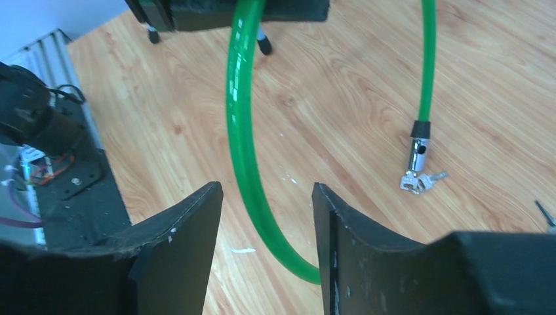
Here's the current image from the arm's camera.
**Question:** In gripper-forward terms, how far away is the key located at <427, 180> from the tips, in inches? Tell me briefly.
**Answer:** Around 4 in to go.

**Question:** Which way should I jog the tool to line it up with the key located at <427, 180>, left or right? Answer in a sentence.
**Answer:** Pretty sure it's right.

